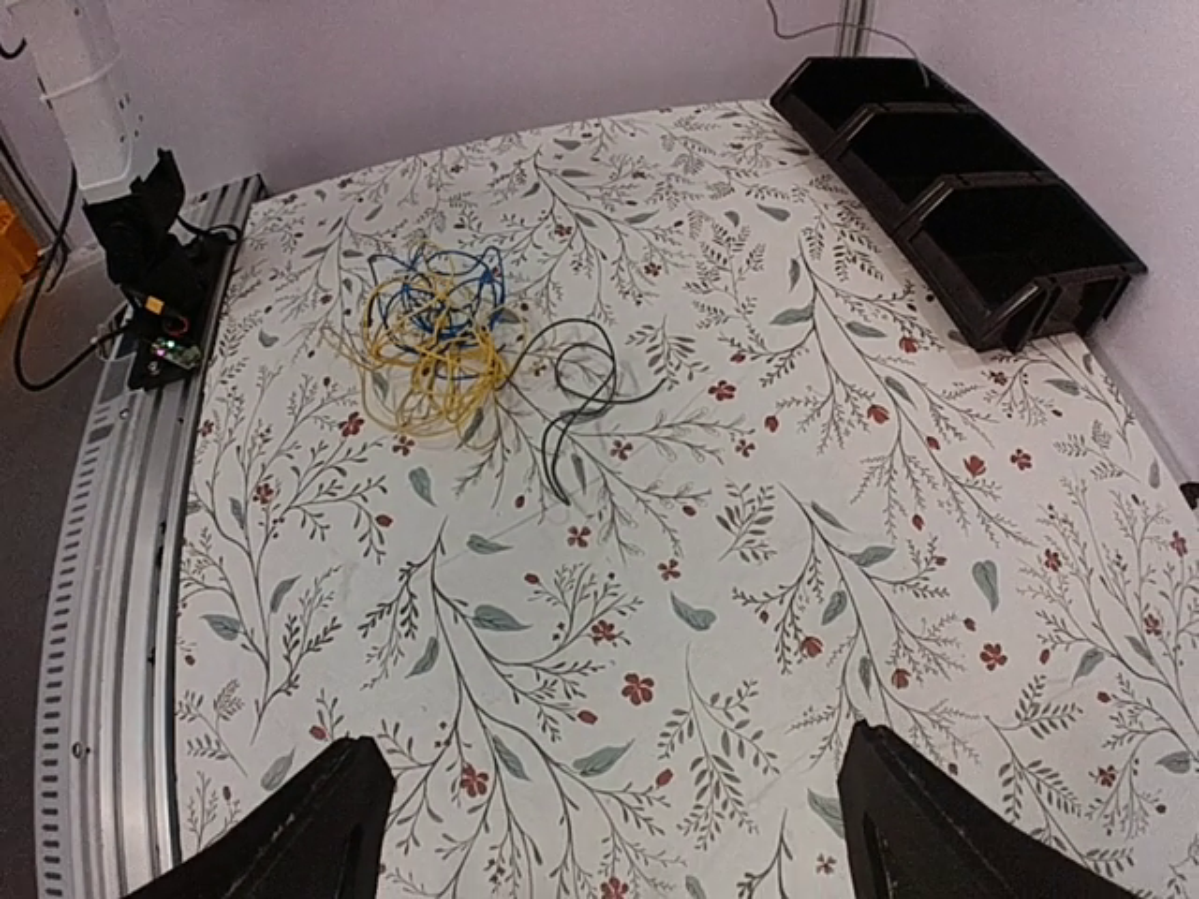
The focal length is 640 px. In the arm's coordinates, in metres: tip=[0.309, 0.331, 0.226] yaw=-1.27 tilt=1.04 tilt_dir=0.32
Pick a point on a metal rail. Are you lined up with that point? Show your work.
Metal rail: at (105, 815)
Where the gripper would land if lowered straight down: (627, 810)
Error right in the image ≈ -0.317 m
Error up in the image ≈ -0.043 m
Image right, in the arm's axes = (cos(yaw), sin(yaw)) = (cos(-1.27), sin(-1.27)) = (0.296, -0.955)
Image up, in the arm's axes = (-sin(yaw), cos(yaw)) = (0.955, 0.296)
Move = error right × image right + error up × image up = -0.317 × (0.296, -0.955) + (-0.043) × (0.955, 0.296) = (-0.135, 0.290) m
New position = tip + move = (0.309, 0.331) + (-0.135, 0.290) = (0.174, 0.621) m
Distance to move = √((-0.135)² + 0.290²) = 0.320 m
Lined up (within 0.02 m)? 0.320 ≥ 0.02, so no
